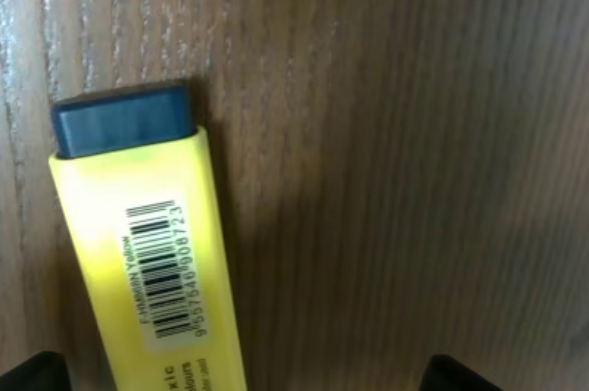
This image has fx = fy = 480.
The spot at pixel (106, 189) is 1.5 centimetres above the table.
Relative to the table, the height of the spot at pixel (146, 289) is 1.6 centimetres.
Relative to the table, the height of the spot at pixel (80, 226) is 1.5 centimetres.
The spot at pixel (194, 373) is 1.6 centimetres above the table.
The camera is 8.8 centimetres above the table.
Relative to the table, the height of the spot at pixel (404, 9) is 0.0 centimetres.
